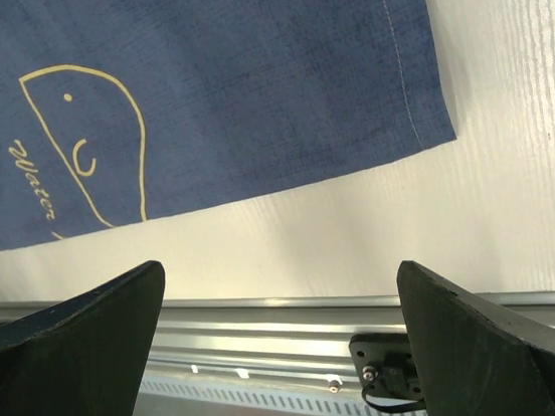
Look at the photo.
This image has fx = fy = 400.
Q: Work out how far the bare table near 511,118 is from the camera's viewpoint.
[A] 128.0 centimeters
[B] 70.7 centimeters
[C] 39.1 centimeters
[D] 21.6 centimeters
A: D
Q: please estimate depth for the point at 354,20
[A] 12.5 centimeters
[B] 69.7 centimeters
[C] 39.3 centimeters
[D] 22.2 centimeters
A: D
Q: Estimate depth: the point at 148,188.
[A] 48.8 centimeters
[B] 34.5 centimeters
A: B
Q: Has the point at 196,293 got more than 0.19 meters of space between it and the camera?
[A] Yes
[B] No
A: A
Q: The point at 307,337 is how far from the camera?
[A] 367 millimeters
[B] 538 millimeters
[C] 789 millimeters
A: A
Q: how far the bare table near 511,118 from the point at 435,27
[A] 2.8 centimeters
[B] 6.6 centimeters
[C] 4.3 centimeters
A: B
